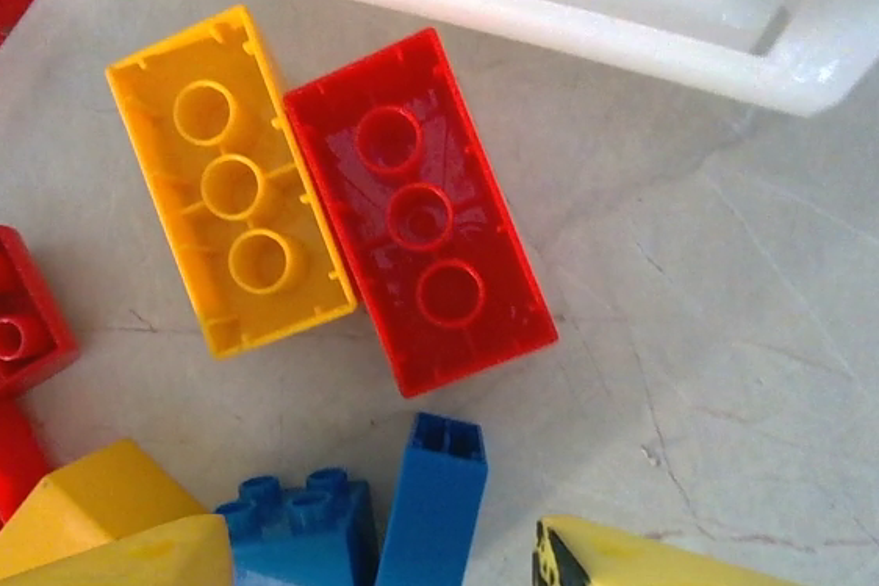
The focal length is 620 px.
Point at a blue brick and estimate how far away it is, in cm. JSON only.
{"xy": [443, 474], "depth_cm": 11.2}
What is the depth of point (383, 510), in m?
0.145
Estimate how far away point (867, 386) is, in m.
0.130
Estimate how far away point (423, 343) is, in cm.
12.0
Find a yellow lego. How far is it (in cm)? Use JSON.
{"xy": [199, 96], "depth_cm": 12.3}
